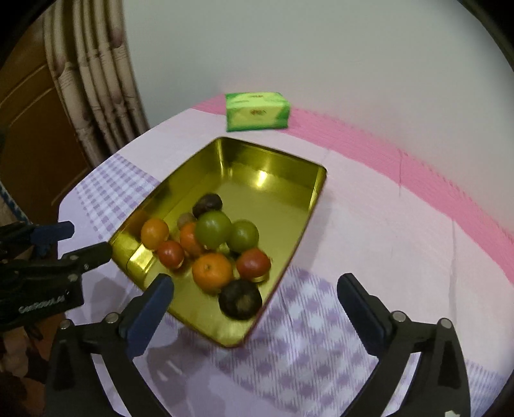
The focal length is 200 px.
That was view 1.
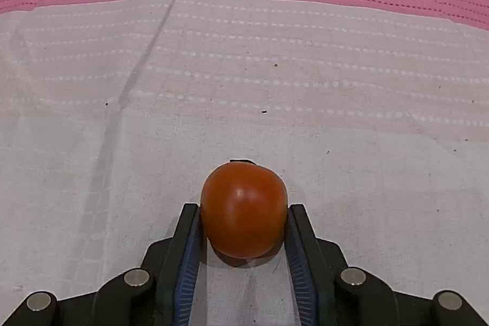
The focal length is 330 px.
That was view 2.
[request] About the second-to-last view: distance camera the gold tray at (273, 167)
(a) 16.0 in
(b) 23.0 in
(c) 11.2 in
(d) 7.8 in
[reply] (c)
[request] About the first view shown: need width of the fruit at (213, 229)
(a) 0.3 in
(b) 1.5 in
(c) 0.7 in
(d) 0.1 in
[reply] (b)
